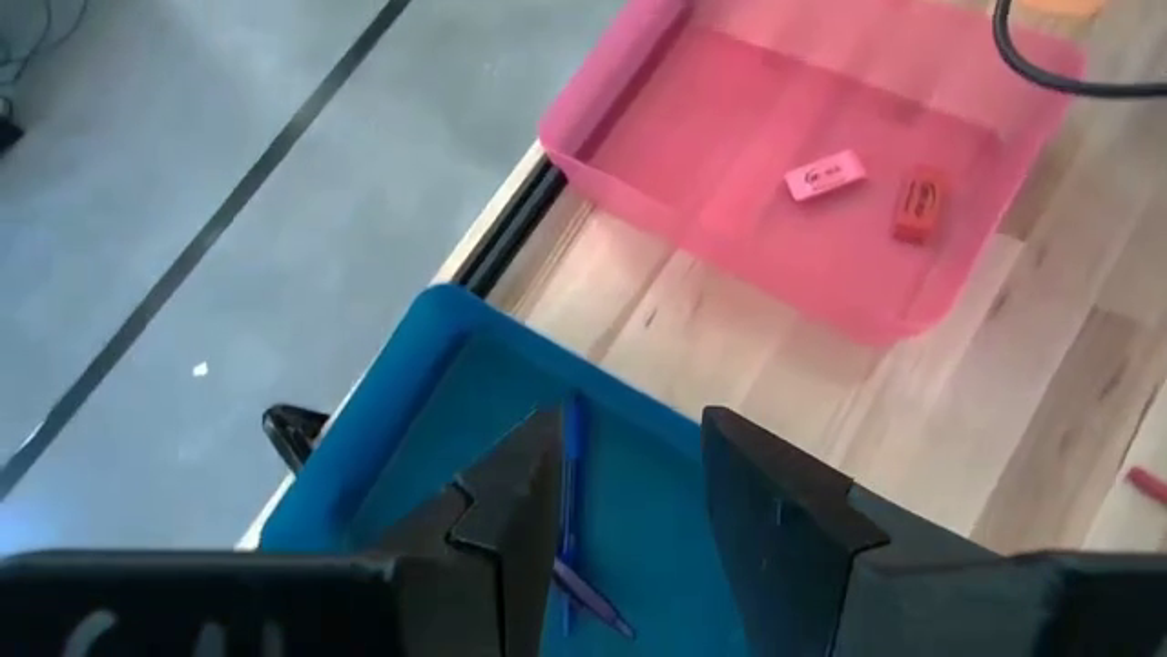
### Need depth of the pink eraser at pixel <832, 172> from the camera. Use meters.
Roughly 0.384 m from the viewpoint.

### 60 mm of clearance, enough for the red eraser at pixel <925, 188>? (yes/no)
yes

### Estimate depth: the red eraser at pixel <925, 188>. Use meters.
Approximately 0.368 m.

